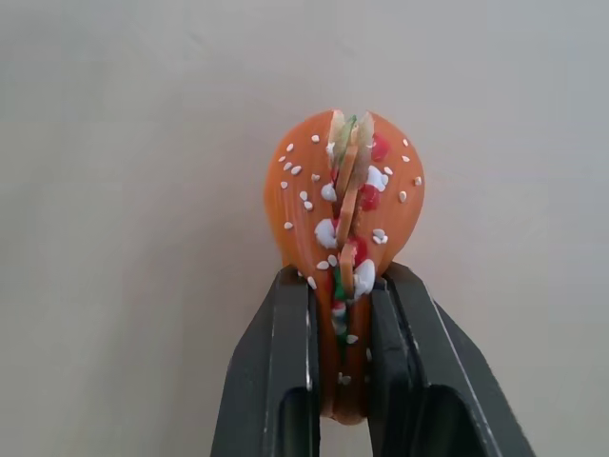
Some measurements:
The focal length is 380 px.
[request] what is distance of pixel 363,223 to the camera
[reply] roughly 3.0 inches
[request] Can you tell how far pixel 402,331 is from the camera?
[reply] roughly 2.5 inches
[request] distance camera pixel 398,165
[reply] roughly 3.3 inches
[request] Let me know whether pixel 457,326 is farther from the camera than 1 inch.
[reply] yes
